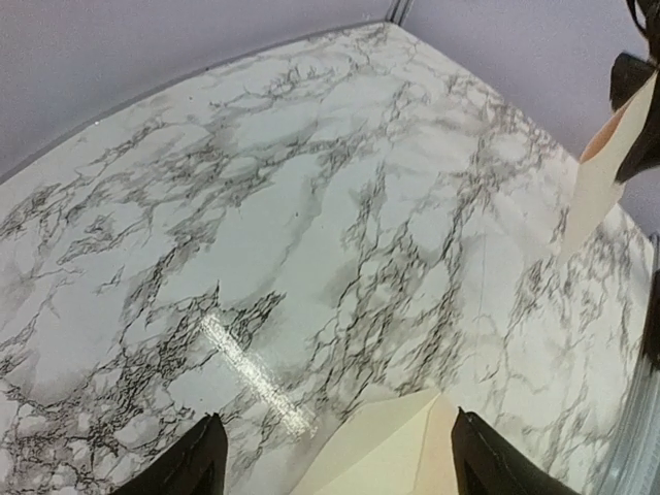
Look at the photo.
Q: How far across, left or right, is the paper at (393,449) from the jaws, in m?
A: Right: 0.044 m
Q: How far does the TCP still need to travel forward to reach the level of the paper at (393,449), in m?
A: Around 0.097 m
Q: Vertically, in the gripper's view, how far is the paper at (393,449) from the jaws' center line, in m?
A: Down: 0.156 m
